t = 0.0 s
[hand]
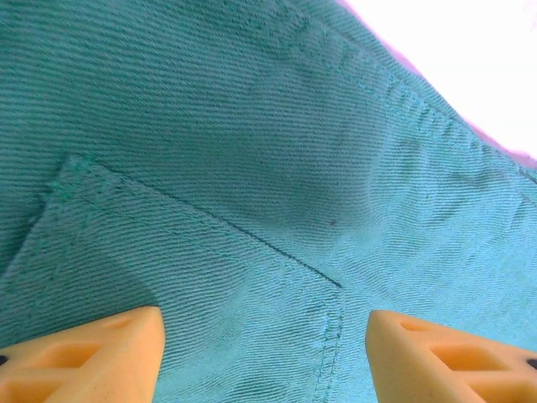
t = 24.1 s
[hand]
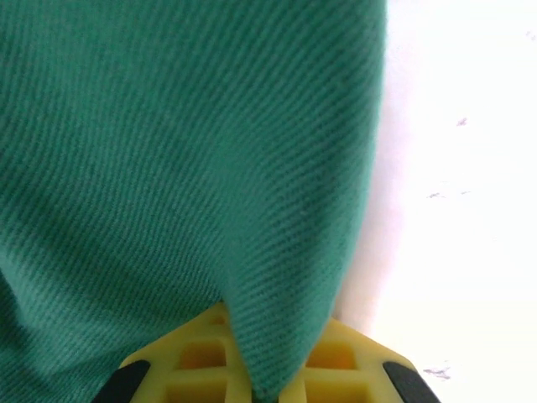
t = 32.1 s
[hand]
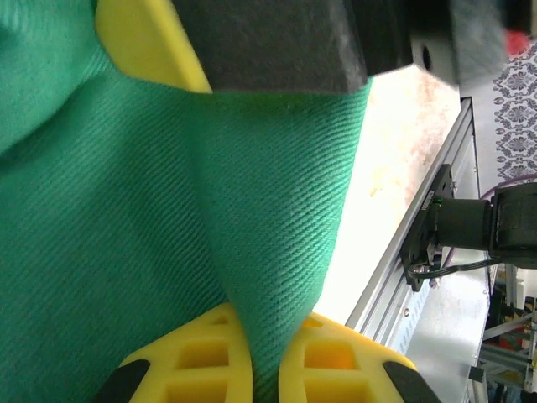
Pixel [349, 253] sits 280 millimeters from the camera.
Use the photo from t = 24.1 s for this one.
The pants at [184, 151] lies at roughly 80 millimeters from the camera.
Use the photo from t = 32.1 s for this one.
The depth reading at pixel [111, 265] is 96 millimeters.
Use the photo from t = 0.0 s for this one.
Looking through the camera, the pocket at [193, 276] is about 93 millimeters away.
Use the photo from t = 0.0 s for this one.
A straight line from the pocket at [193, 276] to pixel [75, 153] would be 43 millimeters long.
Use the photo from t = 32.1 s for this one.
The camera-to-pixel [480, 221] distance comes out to 377 millimeters.
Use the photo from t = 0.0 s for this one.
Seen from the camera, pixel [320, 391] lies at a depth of 132 millimeters.
